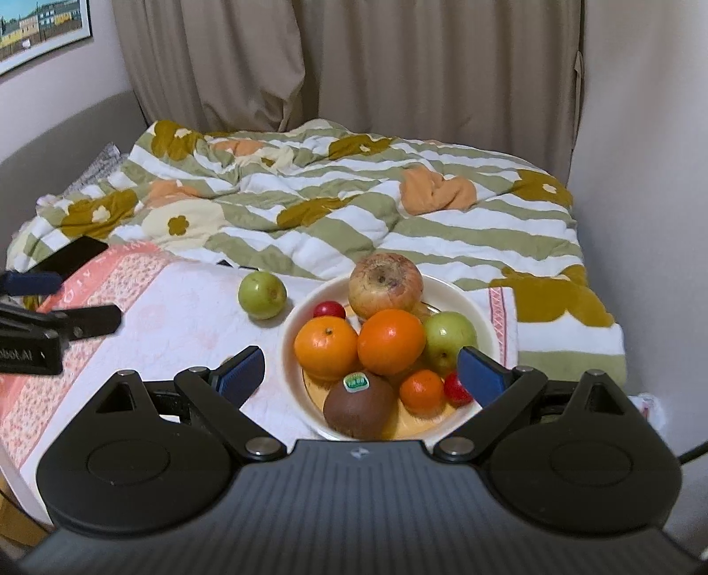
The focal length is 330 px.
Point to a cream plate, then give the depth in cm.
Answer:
(468,304), 31.6 cm

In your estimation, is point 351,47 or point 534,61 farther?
point 351,47

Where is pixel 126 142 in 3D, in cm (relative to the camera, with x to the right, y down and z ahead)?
(-122.6, -69.9, 132.1)

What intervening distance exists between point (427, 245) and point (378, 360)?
20.89 inches

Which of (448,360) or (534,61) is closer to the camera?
(448,360)

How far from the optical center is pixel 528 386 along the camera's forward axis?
0.258 ft

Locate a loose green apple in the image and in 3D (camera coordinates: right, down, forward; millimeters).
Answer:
[261,293], at (-101, 20, 334)

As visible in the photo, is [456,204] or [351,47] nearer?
[456,204]

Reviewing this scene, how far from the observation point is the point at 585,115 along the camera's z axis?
86.5 cm

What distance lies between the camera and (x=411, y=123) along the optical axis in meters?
1.299

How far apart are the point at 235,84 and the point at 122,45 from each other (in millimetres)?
833

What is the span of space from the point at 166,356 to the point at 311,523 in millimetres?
356

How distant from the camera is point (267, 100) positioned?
127.8cm

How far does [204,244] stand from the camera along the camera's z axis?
2.587 feet

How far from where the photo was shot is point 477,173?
0.941 m

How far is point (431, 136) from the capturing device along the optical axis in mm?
1303

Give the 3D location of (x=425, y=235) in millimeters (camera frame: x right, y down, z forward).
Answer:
(159, -94, 779)

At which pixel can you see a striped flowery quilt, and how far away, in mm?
(354,199), 815 mm

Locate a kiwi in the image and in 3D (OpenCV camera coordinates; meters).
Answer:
(359, 405), at (0.001, 0.097, 0.232)

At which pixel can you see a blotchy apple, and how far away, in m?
[383, 285], 0.297 m

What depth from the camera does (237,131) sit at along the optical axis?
1380 millimetres

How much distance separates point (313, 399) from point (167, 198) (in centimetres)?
93.5
